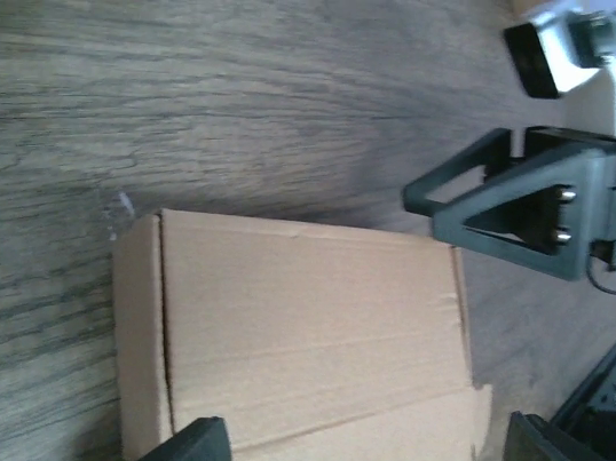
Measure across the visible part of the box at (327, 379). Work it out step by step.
Actual size ≈ 18.6 cm
Edges: (118, 379), (472, 379)
Size in the image = 472 - 118 = 354 px
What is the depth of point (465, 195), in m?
0.22
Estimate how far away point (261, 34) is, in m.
0.28
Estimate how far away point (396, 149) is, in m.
0.34
